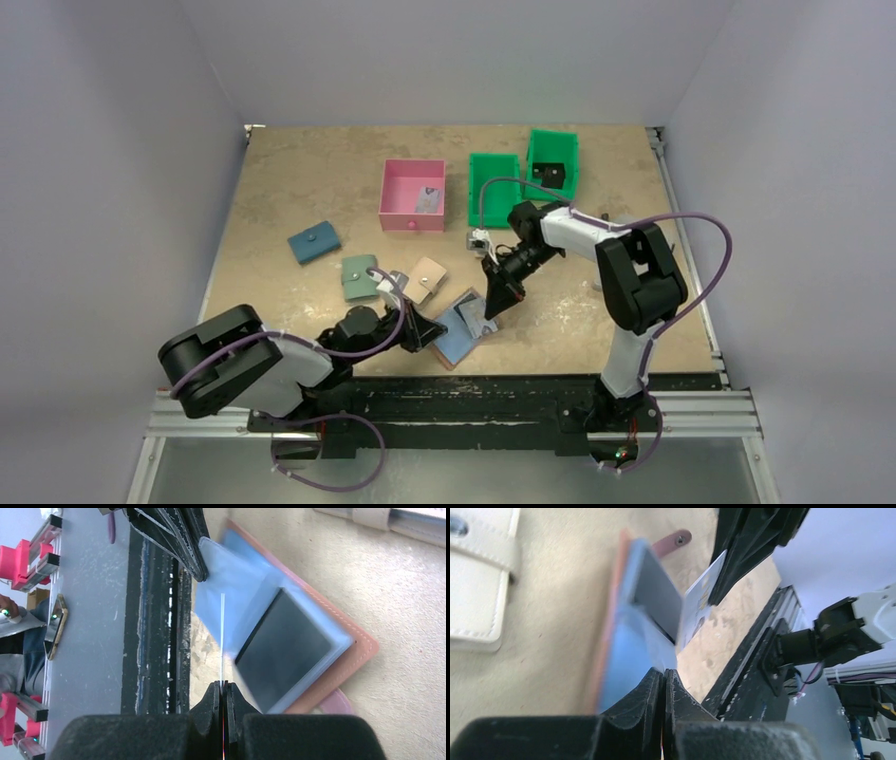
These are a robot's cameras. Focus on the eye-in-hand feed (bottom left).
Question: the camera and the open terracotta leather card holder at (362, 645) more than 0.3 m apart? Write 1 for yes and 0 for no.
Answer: 0

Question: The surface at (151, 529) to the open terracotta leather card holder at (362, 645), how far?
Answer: roughly 0.179 m

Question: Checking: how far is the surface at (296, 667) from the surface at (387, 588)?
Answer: roughly 0.078 m

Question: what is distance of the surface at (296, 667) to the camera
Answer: roughly 0.145 m

